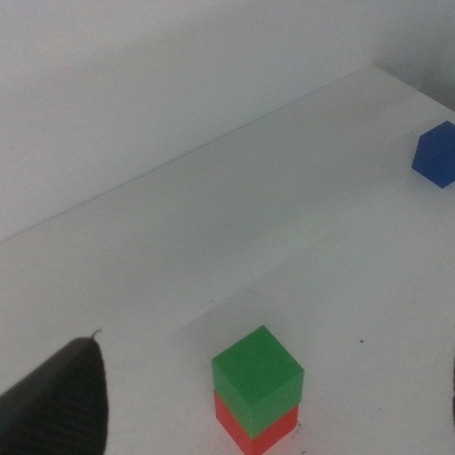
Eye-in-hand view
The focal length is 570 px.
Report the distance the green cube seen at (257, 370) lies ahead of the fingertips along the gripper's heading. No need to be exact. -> 26 centimeters
